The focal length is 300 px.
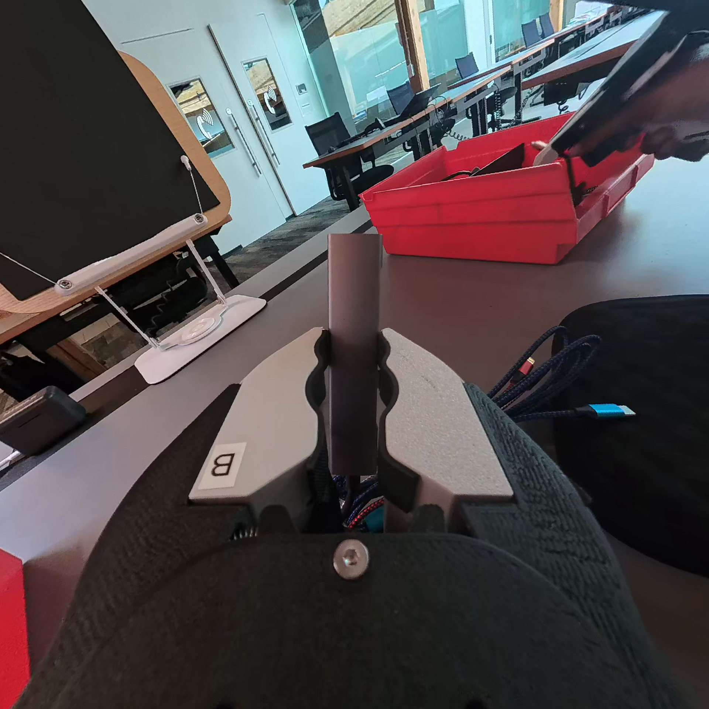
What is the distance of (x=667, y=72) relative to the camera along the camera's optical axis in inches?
9.32

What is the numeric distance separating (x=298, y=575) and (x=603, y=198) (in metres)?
0.406

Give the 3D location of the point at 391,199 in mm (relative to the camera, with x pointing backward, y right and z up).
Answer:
(-412, 52, 214)

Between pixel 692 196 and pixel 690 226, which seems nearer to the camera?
pixel 690 226

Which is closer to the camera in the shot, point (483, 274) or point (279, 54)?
point (483, 274)

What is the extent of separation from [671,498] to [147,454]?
41.0 centimetres

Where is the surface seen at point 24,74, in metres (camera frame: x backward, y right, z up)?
(-0.354, -0.393, 0.334)

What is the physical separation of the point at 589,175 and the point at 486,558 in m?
0.514

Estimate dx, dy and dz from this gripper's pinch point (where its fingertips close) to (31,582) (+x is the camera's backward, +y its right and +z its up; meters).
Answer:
(-0.086, -0.260, -0.189)

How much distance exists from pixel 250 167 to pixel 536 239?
17.161ft

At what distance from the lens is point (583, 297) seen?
269 millimetres

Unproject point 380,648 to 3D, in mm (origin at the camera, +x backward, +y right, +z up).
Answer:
(-40, 4, -40)

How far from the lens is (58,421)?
1.326 feet

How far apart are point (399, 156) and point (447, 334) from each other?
220.28 inches

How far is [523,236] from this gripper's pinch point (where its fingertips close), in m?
0.274

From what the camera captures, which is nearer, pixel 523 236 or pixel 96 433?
pixel 523 236

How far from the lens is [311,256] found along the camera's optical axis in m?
0.661

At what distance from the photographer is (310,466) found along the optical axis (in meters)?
0.077

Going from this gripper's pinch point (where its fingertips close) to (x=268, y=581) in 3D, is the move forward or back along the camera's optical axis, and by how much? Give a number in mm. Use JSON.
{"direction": "back", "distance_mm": 108}

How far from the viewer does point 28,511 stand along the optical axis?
31.5cm

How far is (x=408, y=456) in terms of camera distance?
0.074 metres

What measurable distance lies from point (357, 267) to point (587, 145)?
0.342 m

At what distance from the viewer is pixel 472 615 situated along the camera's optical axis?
1.70 inches

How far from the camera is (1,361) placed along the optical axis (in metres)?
1.601

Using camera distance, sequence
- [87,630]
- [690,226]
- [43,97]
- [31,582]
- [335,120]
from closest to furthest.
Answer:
[87,630]
[31,582]
[690,226]
[43,97]
[335,120]

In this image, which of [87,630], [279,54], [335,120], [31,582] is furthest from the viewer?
[279,54]

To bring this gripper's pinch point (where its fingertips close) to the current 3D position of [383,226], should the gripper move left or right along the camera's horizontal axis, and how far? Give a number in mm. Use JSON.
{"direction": "right", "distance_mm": 47}
